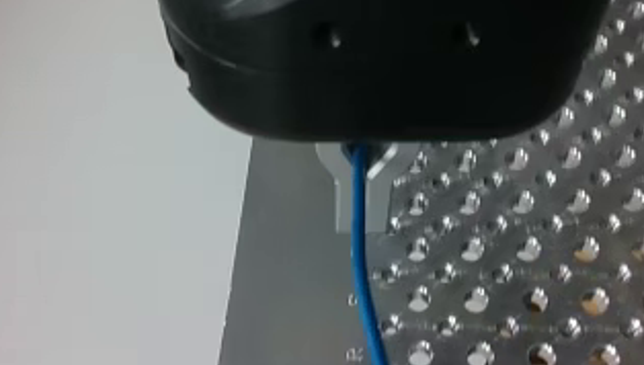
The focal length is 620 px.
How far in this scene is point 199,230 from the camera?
0.927 ft

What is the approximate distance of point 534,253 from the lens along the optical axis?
0.230 meters

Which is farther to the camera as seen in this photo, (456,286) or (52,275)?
(52,275)

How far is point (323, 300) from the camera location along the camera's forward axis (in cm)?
23.2

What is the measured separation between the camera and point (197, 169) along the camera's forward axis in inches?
11.92

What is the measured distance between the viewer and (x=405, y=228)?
0.243 m

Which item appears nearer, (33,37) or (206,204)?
(206,204)

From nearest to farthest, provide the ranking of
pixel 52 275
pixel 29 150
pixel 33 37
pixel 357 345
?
pixel 357 345 → pixel 52 275 → pixel 29 150 → pixel 33 37

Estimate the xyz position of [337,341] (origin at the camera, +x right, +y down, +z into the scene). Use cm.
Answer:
(0.5, 5.7, 22.2)

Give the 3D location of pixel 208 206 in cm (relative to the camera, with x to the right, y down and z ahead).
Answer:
(-5.3, 1.1, 28.9)

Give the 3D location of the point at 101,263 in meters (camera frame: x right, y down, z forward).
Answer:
(-0.101, 0.037, 0.284)

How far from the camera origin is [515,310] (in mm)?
219

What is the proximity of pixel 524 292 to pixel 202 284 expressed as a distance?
13.1cm

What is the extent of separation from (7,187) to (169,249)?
10.5cm

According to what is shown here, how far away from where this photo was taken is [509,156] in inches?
10.00

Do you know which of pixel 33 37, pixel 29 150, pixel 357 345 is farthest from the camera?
pixel 33 37

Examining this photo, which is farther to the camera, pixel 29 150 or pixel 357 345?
pixel 29 150

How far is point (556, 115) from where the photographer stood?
26.1 cm

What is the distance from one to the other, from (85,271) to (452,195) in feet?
0.549

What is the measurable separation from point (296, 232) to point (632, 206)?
0.421 ft

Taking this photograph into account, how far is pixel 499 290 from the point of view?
0.224m

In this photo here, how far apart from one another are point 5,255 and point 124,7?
0.172 m

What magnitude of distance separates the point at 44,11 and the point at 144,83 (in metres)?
0.110
